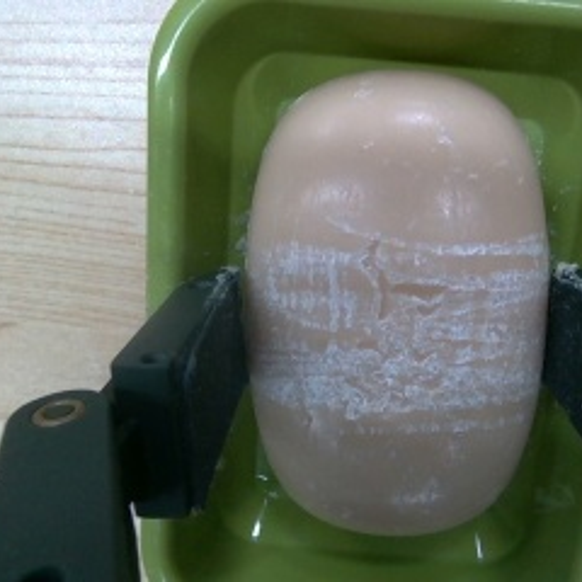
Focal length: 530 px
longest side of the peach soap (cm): 7
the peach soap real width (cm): 5
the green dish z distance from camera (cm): 9
